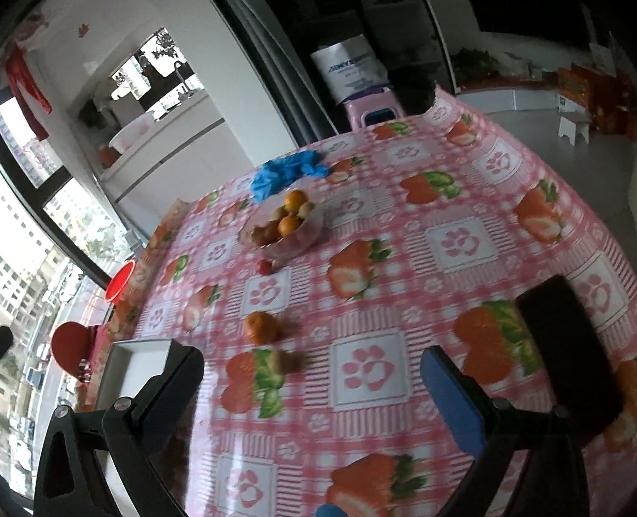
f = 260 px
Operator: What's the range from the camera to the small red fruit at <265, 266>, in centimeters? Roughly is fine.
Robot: Roughly 35 cm.
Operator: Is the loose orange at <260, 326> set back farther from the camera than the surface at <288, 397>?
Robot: yes
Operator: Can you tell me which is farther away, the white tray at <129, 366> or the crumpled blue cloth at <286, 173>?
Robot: The crumpled blue cloth is the farther one.
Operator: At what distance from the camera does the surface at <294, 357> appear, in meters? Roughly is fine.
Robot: The surface at <294, 357> sits about 0.26 m away.
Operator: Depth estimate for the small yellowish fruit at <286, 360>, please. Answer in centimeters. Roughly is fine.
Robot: The camera is 24 cm from the small yellowish fruit at <286, 360>.
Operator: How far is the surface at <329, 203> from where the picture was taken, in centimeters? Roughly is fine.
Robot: Approximately 41 cm.
